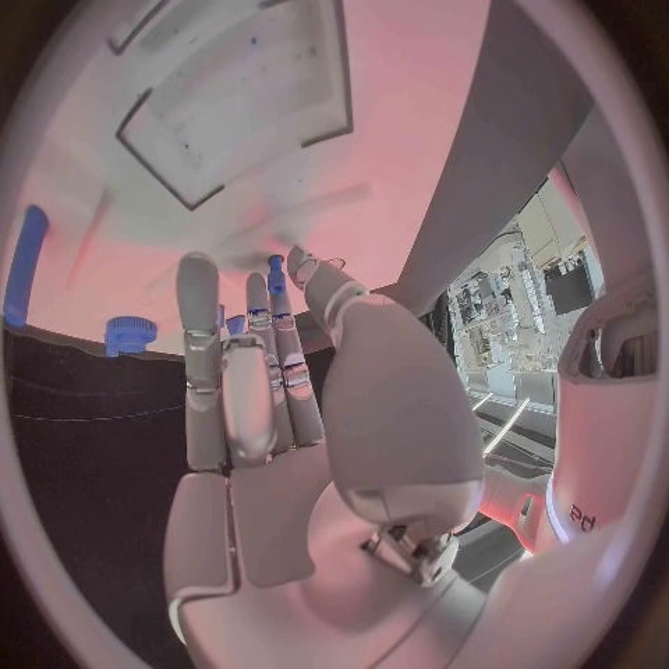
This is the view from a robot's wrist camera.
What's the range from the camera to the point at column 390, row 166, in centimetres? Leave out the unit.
8.1
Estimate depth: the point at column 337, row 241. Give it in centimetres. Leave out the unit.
13.1
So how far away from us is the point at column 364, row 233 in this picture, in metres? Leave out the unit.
0.130
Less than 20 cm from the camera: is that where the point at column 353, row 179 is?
Yes
